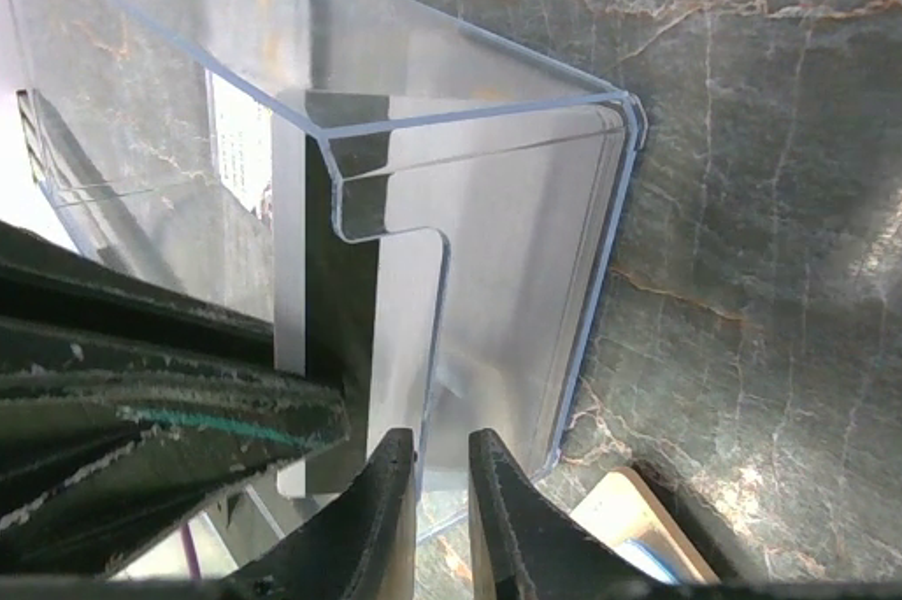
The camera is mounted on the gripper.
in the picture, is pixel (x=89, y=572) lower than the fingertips Yes.
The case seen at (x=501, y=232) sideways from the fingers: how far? Approximately 10 mm right.
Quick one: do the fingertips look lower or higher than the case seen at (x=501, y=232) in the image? In the image, the fingertips appear lower than the case seen at (x=501, y=232).
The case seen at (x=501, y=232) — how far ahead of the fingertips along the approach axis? 19 mm or so.
